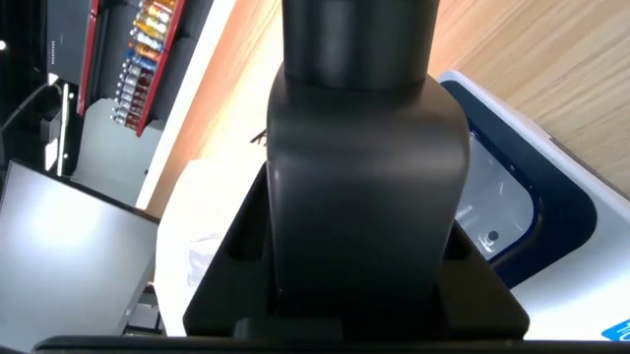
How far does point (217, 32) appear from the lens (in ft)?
1.152

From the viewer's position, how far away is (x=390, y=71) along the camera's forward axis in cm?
5.8

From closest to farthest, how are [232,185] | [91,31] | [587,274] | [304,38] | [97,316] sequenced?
[304,38], [587,274], [232,185], [97,316], [91,31]

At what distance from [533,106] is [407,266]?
6.66 inches

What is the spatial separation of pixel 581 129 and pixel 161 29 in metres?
2.374

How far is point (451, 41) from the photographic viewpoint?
0.266m

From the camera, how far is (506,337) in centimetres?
6.4

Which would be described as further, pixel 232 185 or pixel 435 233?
pixel 232 185

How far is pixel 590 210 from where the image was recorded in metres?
0.092

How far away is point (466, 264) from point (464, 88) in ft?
0.267

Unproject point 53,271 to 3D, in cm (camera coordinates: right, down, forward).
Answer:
(-52.7, 19.7, 64.7)

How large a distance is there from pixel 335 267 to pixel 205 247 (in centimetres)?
42.9

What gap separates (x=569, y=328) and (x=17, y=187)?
2.397ft

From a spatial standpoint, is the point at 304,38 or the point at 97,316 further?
the point at 97,316

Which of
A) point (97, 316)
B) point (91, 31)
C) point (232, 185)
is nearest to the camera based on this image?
point (232, 185)

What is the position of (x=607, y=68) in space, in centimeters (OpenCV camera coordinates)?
(14.5, -5.3, 15.6)

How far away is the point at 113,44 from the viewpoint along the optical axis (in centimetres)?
222.0

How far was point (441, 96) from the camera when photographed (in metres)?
0.060

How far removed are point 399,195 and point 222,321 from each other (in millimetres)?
43

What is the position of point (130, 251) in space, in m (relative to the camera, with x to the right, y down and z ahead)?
(-0.369, 0.154, 0.645)

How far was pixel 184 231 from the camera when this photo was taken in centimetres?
44.1

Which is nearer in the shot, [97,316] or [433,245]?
[433,245]

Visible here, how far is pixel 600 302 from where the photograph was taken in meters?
0.088
